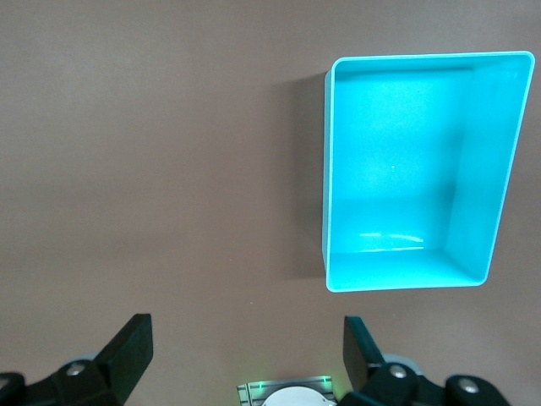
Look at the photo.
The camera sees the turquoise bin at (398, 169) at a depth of 52.7cm.
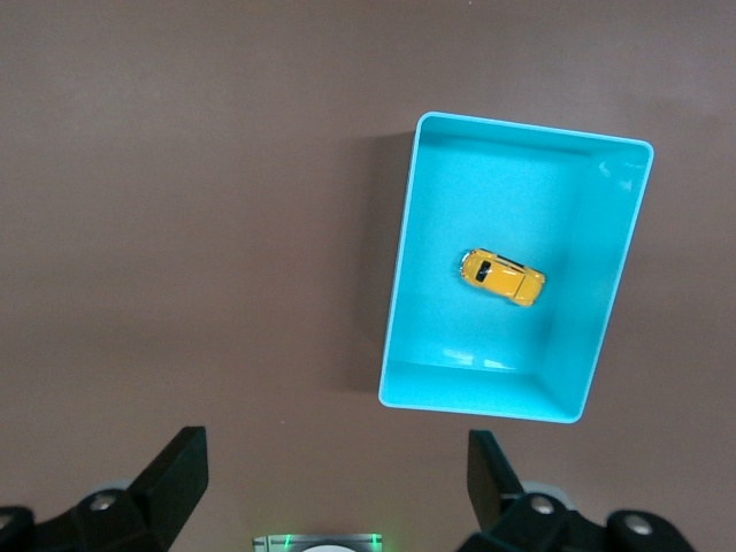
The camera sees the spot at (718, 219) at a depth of 56.3cm.
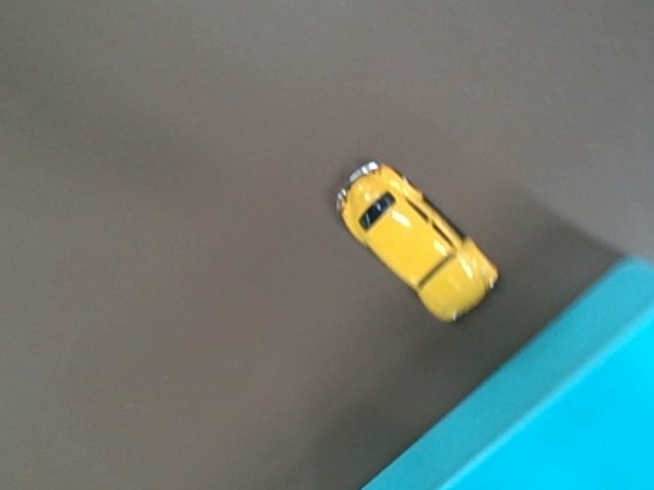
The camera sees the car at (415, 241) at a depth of 40.0cm.
